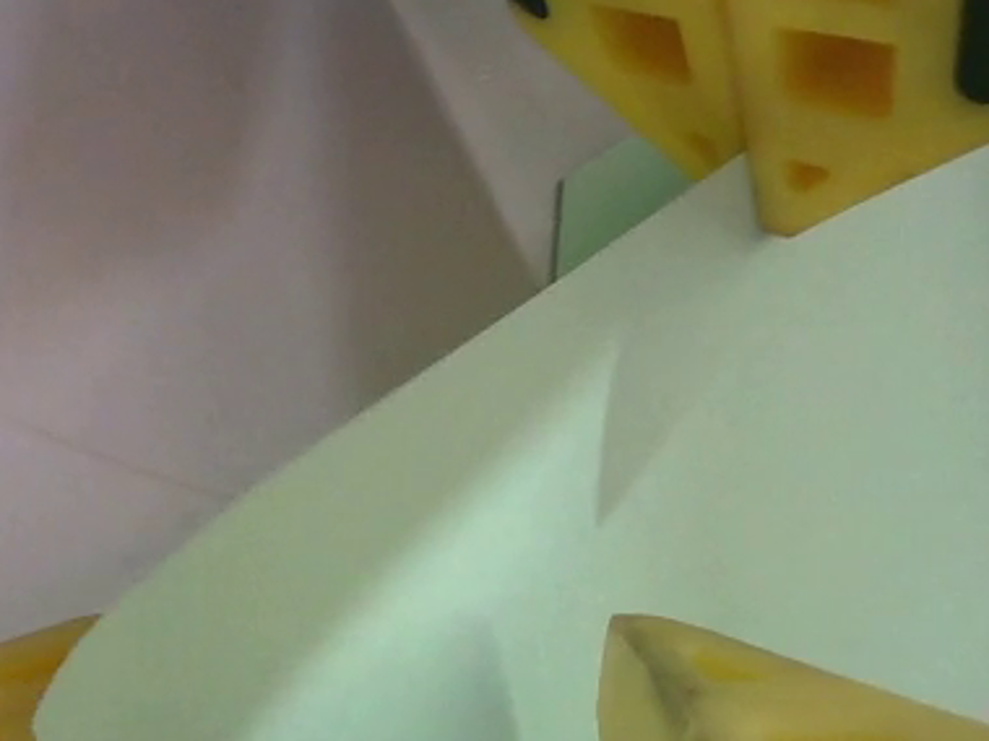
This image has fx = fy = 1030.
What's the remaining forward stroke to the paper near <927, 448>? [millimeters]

~52 mm.

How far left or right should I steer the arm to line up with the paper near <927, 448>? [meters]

Right: 0.078 m.

